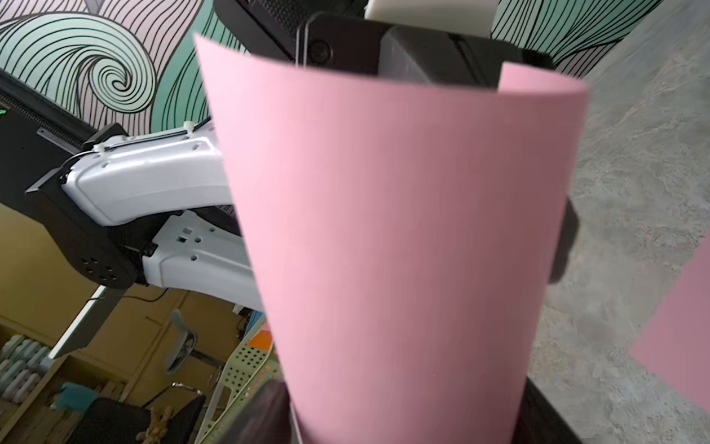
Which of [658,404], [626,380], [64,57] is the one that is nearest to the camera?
[658,404]

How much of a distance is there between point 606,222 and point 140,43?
2.249 feet

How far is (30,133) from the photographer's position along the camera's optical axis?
0.75 m

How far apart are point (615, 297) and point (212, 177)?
1.140 ft

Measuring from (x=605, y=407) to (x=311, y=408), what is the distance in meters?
0.31

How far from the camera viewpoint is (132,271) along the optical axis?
382 millimetres

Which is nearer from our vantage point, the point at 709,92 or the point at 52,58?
the point at 709,92

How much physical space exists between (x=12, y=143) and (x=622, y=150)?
38.84 inches

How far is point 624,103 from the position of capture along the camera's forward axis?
42.2 cm

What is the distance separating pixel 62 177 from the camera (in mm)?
325

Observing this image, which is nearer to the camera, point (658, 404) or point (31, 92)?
point (658, 404)

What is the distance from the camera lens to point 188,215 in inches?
15.90

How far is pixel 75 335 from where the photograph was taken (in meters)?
0.80

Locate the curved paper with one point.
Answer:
(393, 231)

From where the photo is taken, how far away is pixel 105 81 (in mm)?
639

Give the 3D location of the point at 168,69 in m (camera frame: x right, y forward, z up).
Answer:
(-0.297, 0.621, 0.232)

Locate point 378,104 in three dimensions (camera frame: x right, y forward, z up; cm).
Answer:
(0.3, 4.6, 1.4)

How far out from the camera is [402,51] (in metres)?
0.11
